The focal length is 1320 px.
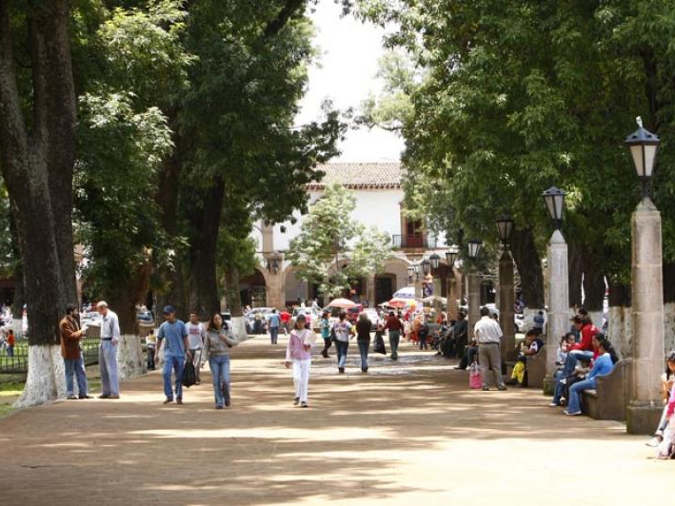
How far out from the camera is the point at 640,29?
72.9ft

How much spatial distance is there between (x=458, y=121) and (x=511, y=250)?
11.8 metres

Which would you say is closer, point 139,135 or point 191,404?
point 191,404

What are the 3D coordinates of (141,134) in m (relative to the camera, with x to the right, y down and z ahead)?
(-4.03, -2.44, 27.09)

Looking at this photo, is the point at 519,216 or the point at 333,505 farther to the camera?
the point at 519,216

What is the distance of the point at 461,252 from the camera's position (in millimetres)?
43895

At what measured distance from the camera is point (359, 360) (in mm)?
40379

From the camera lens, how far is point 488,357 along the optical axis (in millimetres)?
24717

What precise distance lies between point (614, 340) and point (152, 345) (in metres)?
13.9

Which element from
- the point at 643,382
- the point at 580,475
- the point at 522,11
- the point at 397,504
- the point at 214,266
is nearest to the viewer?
the point at 397,504

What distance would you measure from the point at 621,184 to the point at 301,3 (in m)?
16.6

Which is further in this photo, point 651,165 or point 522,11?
point 522,11

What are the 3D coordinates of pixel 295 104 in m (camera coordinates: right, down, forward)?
(-1.28, -4.56, 40.34)

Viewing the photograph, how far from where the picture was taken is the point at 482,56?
25.7 meters

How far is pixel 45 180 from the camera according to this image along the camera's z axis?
2199 centimetres

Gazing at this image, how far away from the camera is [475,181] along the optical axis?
25.3 m

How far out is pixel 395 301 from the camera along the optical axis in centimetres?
6545

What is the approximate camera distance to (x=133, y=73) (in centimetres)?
2759

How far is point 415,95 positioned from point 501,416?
11587 mm

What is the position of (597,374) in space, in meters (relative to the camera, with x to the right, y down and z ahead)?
(3.57, 1.67, 18.14)

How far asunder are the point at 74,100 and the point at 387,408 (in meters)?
7.87

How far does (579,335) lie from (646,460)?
9706 mm

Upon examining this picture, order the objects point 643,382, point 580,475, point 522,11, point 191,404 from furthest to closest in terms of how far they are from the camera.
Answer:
point 522,11 → point 191,404 → point 643,382 → point 580,475
